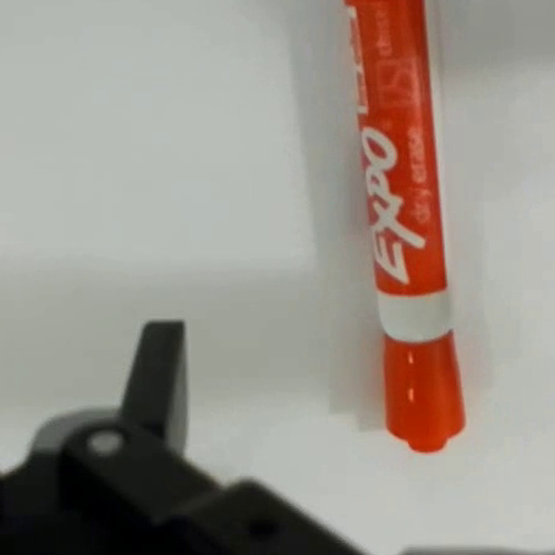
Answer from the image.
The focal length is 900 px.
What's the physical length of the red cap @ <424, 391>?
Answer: 2.7 cm
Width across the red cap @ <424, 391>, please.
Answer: 1.8 cm
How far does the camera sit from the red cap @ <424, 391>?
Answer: 20.9 cm
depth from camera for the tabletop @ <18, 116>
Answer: 19.9 cm
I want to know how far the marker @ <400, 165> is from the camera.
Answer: 19.3 cm
